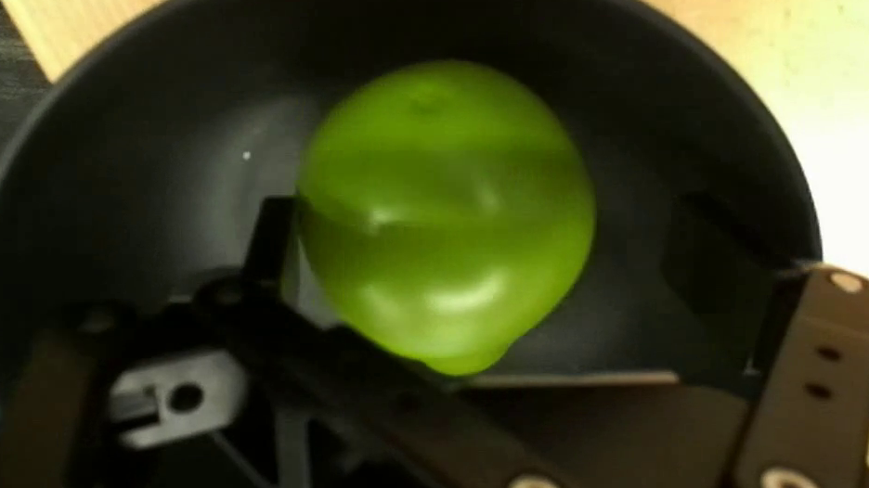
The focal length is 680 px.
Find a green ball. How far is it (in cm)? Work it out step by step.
Location: (450, 210)
Opposite edges: (343, 102), (541, 318)
Size in pixels = √((541 − 343)² + (318 − 102)²) = 293 px
Physical size ≈ 6.6 cm
Depth = focal length × physical size ÷ size in pixels = 680 × 6.6 ÷ 293 = 15.3 cm
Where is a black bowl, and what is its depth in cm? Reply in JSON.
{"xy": [162, 140], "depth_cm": 16.6}
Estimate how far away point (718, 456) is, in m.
0.08
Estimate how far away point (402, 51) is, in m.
0.17
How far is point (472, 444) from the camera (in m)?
0.08
